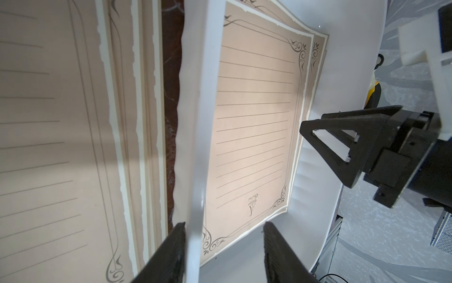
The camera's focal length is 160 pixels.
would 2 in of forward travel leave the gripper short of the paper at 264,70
Yes.

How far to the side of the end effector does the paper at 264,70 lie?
1.8 in to the right.

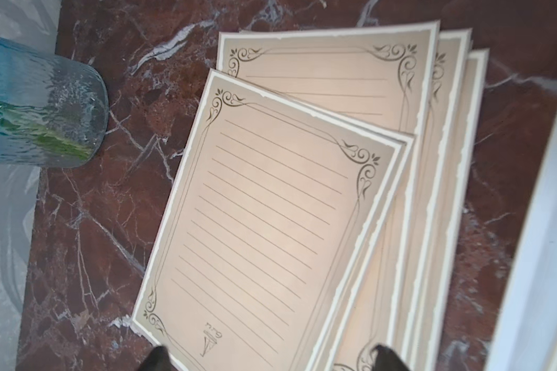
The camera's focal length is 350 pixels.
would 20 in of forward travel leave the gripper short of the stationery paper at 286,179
No.

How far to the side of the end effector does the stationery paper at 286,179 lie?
0.5 in to the right.

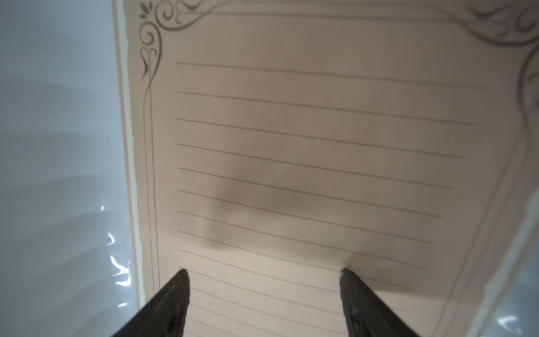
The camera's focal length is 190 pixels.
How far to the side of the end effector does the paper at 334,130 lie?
1.2 in to the right.

